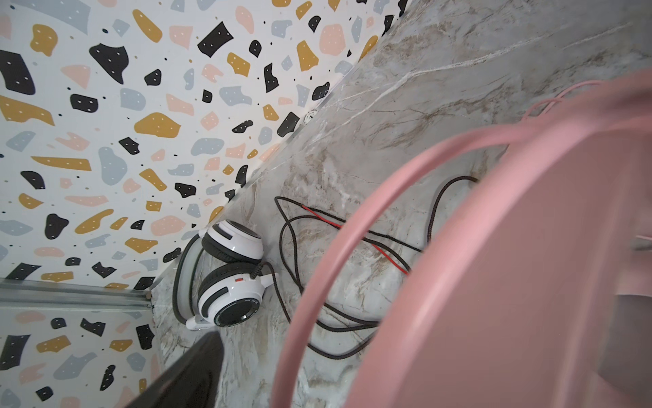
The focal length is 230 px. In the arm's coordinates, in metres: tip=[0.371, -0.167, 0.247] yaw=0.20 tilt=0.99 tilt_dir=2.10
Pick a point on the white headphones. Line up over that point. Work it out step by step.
White headphones: pixel (232, 289)
Going straight down, the gripper lands at: (402, 337)
Error right in the picture: about -0.209 m
Error up in the picture: about 0.057 m
Picture right, in the arm's axes = (cos(yaw), sin(yaw)) = (cos(0.20), sin(0.20)) = (0.980, 0.199)
Picture up, in the arm's axes = (-sin(yaw), cos(yaw)) = (-0.199, 0.980)
Move = error right * picture right + error up * picture up = -0.209 * (0.980, 0.199) + 0.057 * (-0.199, 0.980) = (-0.216, 0.014) m
New position = tip + move = (0.371, -0.167) + (-0.216, 0.014) = (0.155, -0.153) m
Distance to move = sqrt((-0.216)^2 + 0.014^2) = 0.216 m
Lined up already (within 0.02 m)? 0.216 >= 0.02, so no
